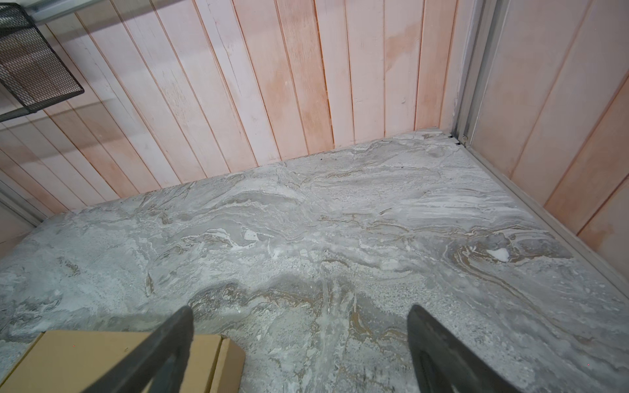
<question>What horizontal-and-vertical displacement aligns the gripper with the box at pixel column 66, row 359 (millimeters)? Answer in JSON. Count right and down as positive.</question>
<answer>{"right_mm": -272, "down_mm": 195}</answer>
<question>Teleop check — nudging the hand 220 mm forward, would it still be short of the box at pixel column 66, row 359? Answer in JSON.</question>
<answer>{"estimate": false}</answer>
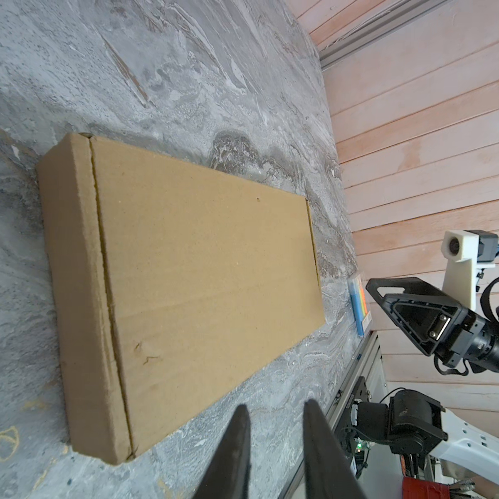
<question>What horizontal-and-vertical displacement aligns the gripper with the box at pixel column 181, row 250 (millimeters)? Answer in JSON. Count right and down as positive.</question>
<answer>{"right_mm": -62, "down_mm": -7}</answer>
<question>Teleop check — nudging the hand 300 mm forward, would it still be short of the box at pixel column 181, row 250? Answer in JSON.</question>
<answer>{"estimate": false}</answer>
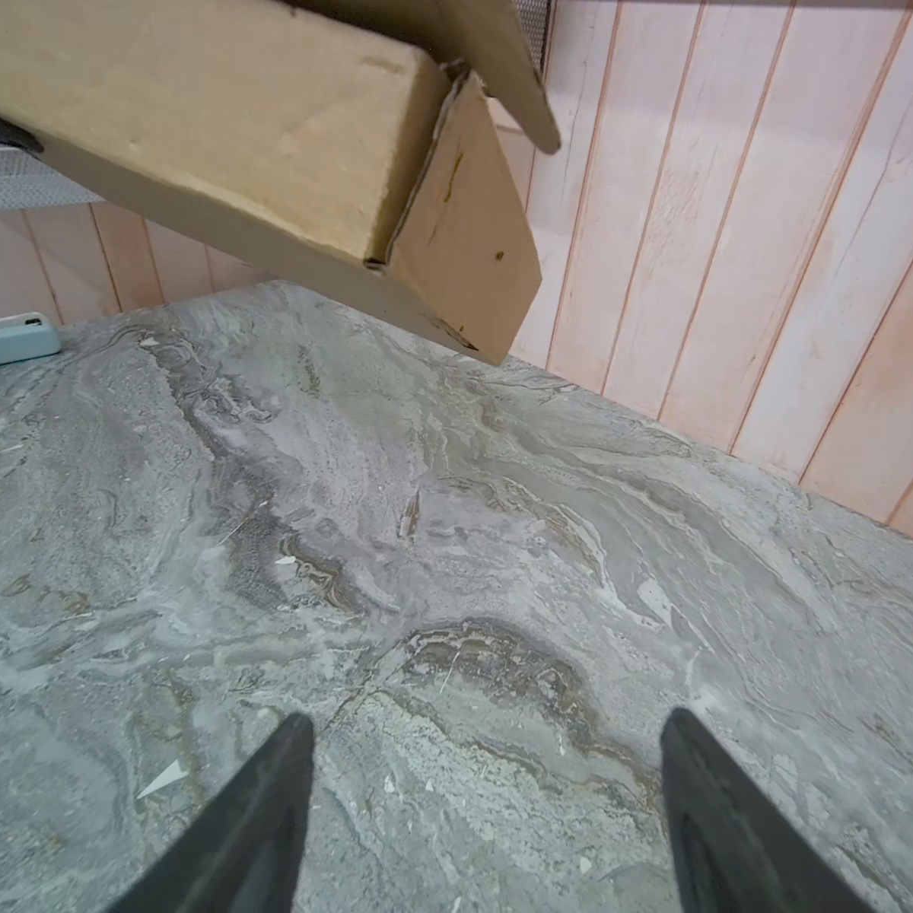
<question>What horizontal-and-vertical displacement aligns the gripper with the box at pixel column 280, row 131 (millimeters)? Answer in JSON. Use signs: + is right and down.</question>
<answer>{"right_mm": -48, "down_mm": -96}</answer>
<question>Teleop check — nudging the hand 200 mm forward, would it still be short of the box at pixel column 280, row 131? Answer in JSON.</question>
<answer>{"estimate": false}</answer>
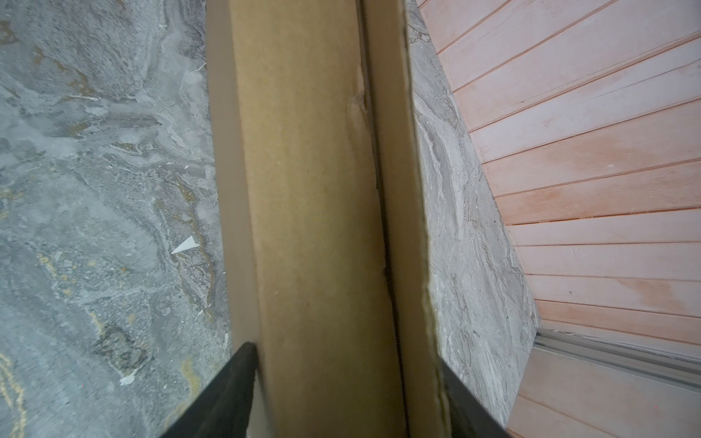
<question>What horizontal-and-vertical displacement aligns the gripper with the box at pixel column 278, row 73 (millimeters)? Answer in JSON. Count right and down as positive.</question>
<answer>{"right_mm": -18, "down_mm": -90}</answer>
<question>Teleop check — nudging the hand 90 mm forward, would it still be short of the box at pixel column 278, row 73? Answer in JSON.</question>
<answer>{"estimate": false}</answer>
